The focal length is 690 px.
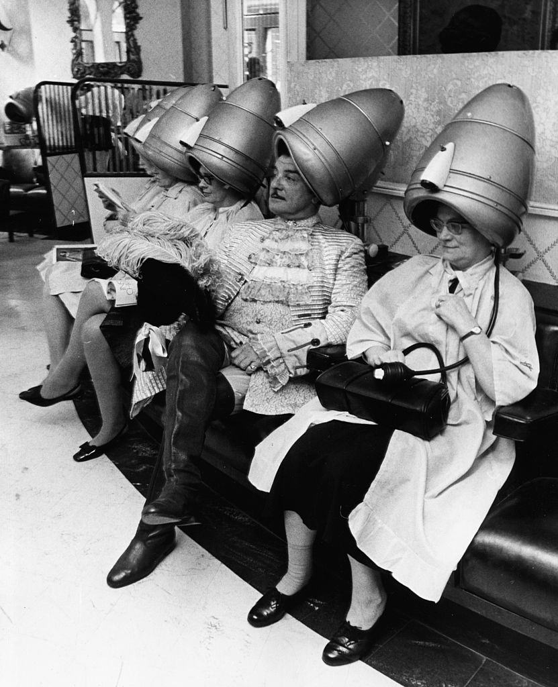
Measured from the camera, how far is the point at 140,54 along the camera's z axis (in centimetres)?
678

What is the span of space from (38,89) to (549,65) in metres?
5.89

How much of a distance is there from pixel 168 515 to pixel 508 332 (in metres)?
1.09

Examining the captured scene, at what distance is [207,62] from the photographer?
198 inches

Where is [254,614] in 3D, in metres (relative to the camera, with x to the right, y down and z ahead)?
(-0.07, 0.75, 1.93)

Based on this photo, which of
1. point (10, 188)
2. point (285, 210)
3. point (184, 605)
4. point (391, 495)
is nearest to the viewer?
point (391, 495)

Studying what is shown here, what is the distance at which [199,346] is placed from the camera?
221 cm

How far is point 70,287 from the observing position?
3.22 meters

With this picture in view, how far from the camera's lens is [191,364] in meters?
2.17

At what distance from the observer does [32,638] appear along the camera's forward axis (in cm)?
189

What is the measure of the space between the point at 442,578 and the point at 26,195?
291 inches

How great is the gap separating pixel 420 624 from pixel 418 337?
2.60 feet

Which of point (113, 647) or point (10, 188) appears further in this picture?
point (10, 188)

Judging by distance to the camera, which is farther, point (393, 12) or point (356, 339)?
point (393, 12)

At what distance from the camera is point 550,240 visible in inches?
86.0

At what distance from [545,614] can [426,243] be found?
4.95ft

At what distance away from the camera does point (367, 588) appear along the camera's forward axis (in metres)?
1.80

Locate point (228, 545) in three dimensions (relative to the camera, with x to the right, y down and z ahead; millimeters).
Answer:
(-169, 677, 2326)

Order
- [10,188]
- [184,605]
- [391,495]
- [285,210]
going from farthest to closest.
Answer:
1. [10,188]
2. [285,210]
3. [184,605]
4. [391,495]

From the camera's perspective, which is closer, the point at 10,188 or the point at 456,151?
the point at 456,151

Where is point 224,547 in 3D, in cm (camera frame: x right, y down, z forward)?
(-18, 68, 231)

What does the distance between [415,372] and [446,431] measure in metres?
0.17

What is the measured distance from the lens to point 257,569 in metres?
2.18
